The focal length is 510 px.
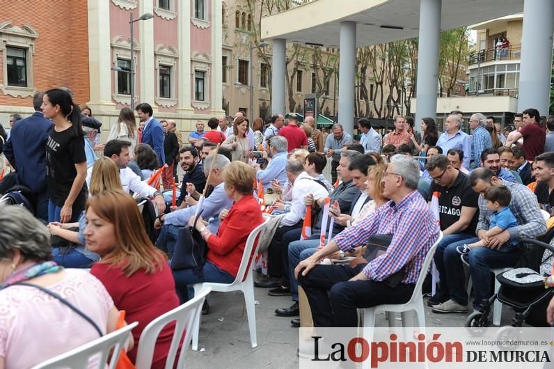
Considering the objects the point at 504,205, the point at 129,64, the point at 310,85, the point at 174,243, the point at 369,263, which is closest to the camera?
the point at 369,263

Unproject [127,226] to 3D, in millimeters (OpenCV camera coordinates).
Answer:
(-722, 203, 2439)

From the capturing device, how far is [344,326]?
3.46m

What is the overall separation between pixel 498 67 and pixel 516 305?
48.0 meters

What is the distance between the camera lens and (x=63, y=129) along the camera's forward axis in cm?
454

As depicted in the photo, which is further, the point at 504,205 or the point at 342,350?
the point at 504,205

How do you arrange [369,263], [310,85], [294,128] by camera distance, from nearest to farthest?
[369,263]
[294,128]
[310,85]

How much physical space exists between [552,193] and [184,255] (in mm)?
3369

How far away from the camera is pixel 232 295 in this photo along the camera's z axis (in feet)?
17.2

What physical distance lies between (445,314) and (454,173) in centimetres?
134

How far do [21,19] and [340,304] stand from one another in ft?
81.9

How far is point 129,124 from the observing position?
7.29 m

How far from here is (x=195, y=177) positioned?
246 inches

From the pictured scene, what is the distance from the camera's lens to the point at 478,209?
4812mm

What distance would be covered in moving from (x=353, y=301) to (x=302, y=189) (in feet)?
6.38

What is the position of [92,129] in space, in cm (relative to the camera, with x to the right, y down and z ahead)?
(-242, -73, 667)

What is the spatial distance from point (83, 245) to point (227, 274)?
43.8 inches

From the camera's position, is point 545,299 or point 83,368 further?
point 545,299

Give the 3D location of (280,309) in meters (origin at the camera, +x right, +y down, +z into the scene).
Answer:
(0.03, 1.16, 4.72)

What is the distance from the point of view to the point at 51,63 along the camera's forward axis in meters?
25.3

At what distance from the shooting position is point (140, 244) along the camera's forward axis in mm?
2455

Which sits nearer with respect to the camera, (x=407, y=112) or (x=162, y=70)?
(x=162, y=70)

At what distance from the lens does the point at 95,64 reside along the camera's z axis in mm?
25656
